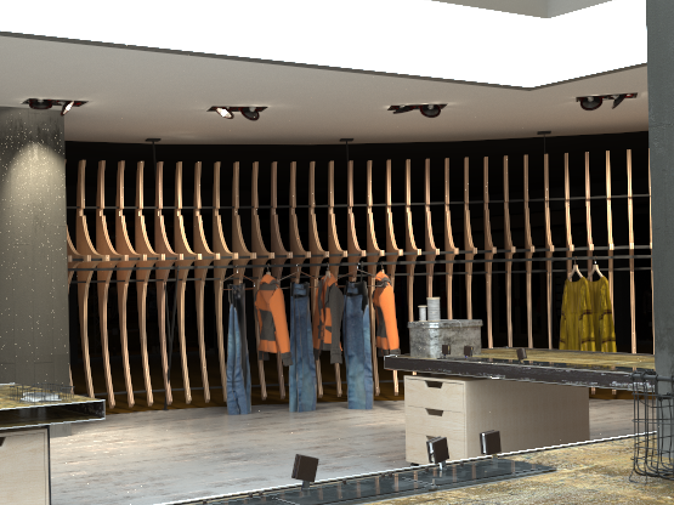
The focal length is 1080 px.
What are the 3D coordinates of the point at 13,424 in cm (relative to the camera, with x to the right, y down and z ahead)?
(-144, 77, 469)

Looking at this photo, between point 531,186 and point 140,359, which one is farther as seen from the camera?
point 531,186

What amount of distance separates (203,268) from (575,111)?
3847 mm

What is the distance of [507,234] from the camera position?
11211 millimetres

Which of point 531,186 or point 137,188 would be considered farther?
point 531,186

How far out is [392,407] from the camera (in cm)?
1072

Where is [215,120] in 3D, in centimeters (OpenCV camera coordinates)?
(-113, -122, 995)

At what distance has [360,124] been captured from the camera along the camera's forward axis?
34.6 ft

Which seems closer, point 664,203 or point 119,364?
point 664,203

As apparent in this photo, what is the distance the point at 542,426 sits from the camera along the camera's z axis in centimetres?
716

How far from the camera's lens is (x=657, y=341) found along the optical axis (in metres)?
3.25

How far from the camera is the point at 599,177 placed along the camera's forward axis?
1893 centimetres

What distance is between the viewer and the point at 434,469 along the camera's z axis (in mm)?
2993

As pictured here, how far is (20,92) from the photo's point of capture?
8131 mm

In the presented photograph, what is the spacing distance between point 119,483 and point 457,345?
241 cm

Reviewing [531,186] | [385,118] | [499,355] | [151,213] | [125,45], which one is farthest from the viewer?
[531,186]

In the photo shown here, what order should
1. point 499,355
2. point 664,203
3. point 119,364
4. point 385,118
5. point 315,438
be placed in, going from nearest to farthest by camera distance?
point 664,203 → point 499,355 → point 315,438 → point 385,118 → point 119,364

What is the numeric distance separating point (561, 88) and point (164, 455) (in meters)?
4.30

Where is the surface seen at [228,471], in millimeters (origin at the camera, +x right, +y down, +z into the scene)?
(-729, 1479, 7201)

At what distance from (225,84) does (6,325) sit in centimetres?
270

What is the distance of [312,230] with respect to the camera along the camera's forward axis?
11229 millimetres

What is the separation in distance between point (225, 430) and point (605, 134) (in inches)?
247

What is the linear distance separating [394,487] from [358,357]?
7.92m
